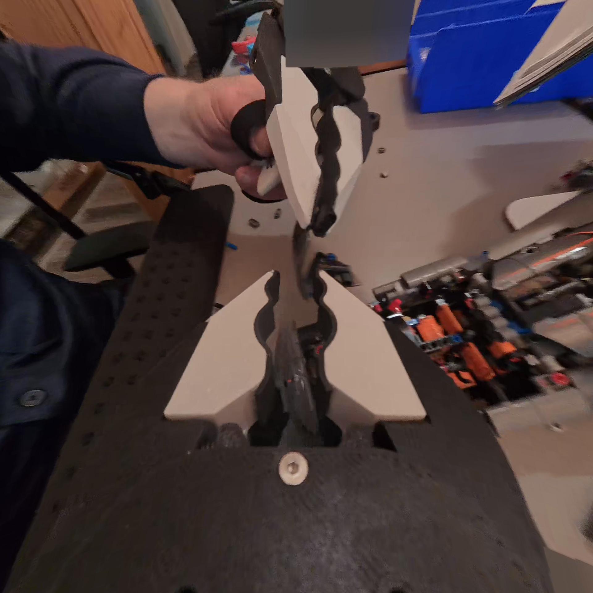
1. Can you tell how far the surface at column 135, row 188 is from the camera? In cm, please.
The camera is 65.0 cm from the surface at column 135, row 188.
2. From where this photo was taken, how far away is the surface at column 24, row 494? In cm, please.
Around 21.4 cm.
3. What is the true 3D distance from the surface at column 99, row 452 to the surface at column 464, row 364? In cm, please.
About 18.8 cm apart.
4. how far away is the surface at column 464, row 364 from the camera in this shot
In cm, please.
Its depth is about 16.3 cm.
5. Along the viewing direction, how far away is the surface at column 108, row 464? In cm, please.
Estimated at 5.3 cm.
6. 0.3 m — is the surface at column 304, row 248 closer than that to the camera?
Yes.
